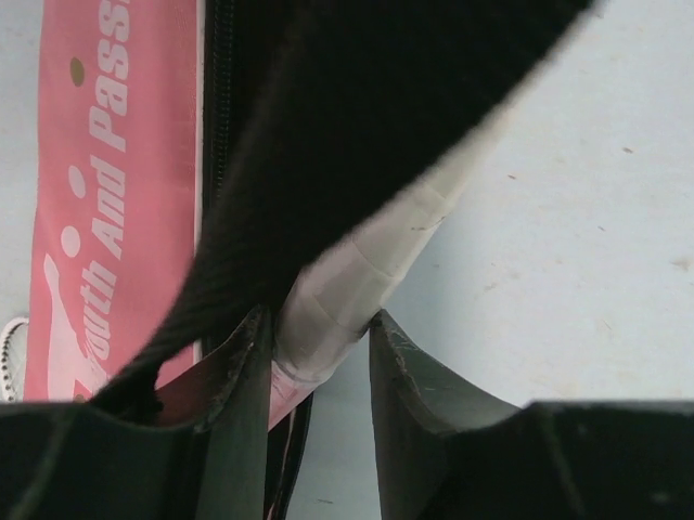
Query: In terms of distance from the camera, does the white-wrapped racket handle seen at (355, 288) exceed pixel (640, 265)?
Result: nope
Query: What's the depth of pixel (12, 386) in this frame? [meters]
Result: 0.423 m
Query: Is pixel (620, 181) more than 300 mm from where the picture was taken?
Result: nope
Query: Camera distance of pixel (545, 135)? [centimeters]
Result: 15.0 cm
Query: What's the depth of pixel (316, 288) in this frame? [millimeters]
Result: 126 mm
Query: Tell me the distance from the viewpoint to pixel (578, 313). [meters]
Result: 0.157 m
